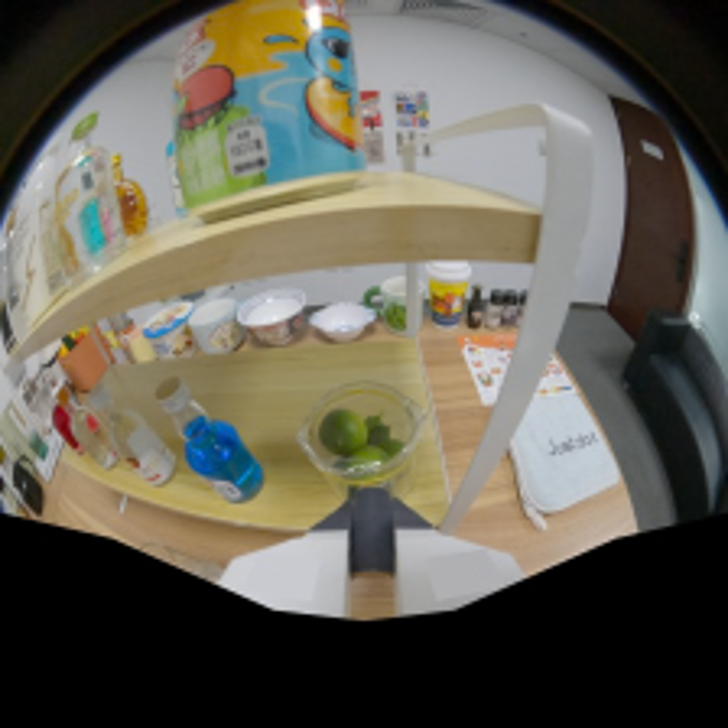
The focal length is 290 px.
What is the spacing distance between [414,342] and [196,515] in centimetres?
25.9

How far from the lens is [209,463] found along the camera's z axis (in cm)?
13.9

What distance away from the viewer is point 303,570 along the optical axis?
0.065 meters

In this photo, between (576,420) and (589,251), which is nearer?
(576,420)

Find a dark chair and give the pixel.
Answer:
(684, 407)

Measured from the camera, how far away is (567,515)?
0.257 meters

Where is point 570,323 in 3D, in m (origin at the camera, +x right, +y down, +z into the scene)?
(1.673, -0.347, 1.839)

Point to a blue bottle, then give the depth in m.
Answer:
(222, 456), 0.143 m

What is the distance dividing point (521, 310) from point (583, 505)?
424 millimetres

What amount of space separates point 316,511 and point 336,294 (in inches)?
78.24

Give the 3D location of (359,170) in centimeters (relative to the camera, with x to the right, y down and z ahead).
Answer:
(-0.1, -5.2, 6.2)

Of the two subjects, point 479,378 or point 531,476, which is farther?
point 479,378

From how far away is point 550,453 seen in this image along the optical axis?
1.033 feet

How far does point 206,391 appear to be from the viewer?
0.263 m

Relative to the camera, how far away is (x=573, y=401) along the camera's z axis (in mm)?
380

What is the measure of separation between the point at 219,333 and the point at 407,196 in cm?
56.6

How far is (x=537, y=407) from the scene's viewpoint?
0.379m

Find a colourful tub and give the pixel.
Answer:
(268, 99)

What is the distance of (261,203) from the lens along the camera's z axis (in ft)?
0.176

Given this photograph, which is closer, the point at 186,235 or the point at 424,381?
the point at 186,235
